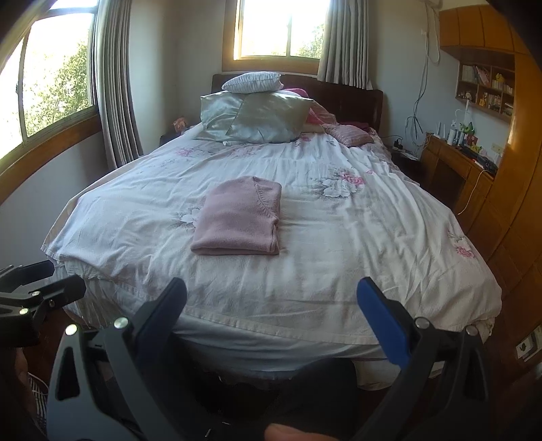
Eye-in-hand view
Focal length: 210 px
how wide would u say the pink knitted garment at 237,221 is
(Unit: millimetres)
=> 214 millimetres
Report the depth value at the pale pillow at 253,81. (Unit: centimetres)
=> 110.6 centimetres
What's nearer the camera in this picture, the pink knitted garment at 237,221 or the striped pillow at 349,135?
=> the pink knitted garment
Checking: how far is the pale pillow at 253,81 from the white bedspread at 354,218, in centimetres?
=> 107.6 centimetres
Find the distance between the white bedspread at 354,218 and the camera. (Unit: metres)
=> 0.623 metres
